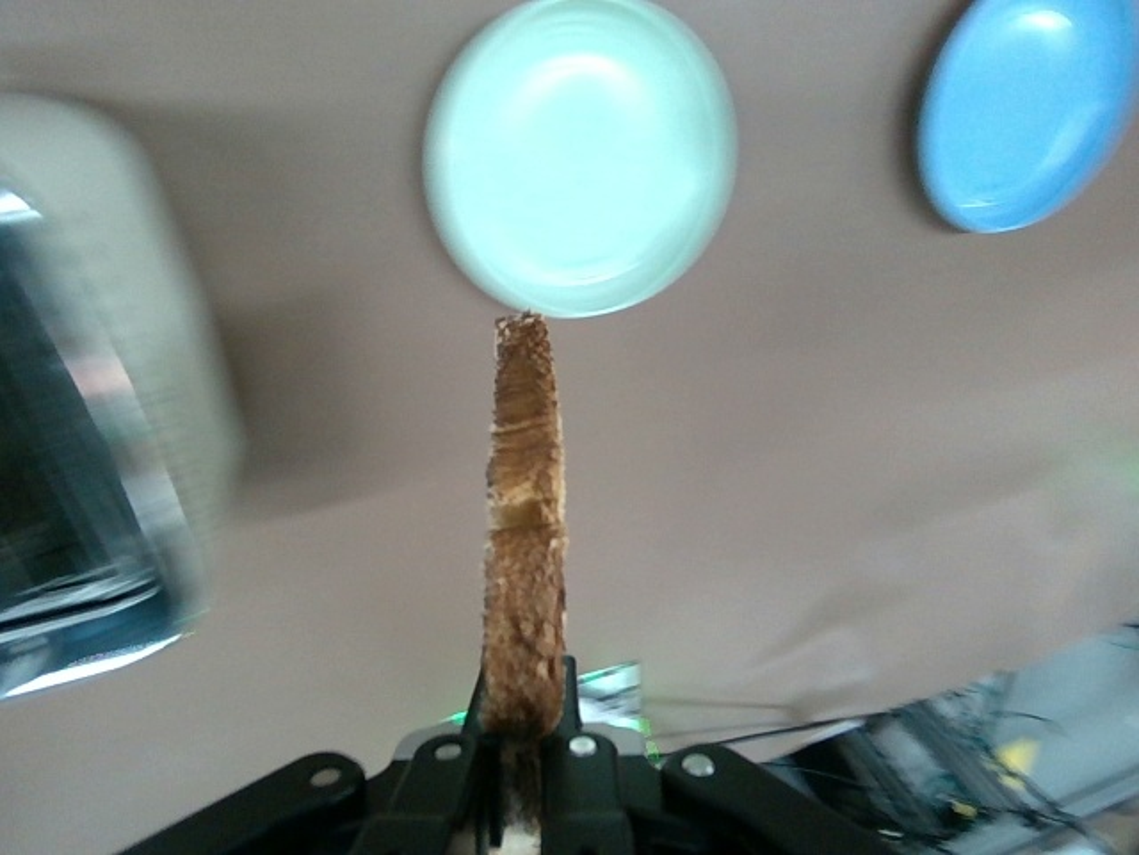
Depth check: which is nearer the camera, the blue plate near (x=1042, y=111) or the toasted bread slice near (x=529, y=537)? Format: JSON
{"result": "toasted bread slice"}
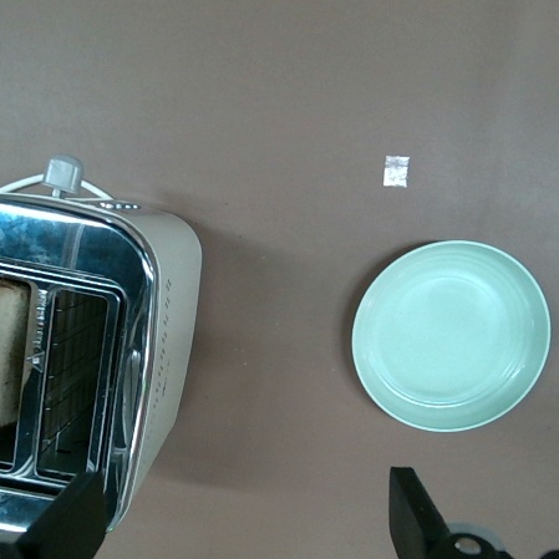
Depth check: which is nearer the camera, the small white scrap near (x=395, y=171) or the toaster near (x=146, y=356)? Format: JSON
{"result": "toaster"}
